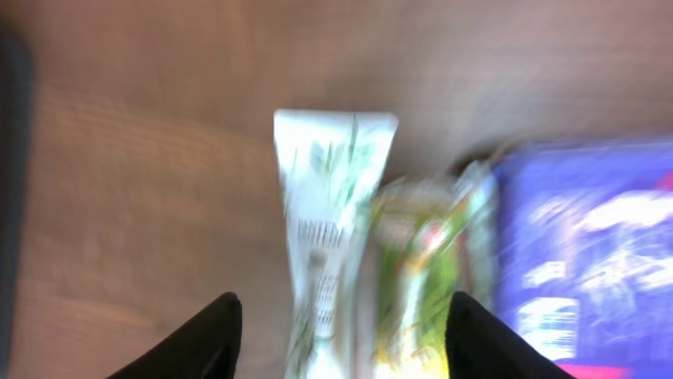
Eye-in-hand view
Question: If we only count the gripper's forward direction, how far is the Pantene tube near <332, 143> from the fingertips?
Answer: I'd say 14 cm.

